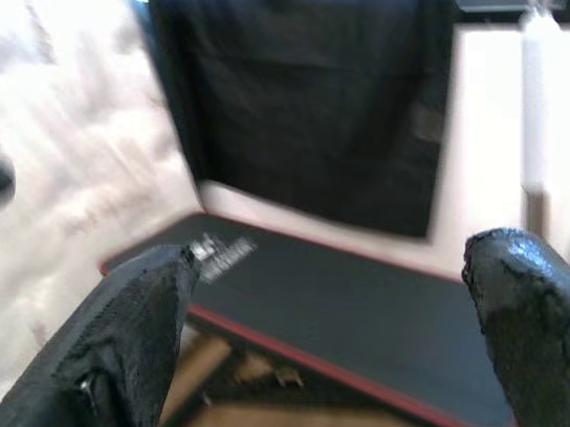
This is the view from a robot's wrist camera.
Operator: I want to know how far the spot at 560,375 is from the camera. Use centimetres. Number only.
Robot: 7.0
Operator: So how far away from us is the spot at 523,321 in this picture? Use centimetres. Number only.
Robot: 7.8
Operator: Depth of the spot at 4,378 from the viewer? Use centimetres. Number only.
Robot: 73.0
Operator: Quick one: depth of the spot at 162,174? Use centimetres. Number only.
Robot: 99.0
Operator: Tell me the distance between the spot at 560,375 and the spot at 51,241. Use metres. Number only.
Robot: 0.863
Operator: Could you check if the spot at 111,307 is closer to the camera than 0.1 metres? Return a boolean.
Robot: True
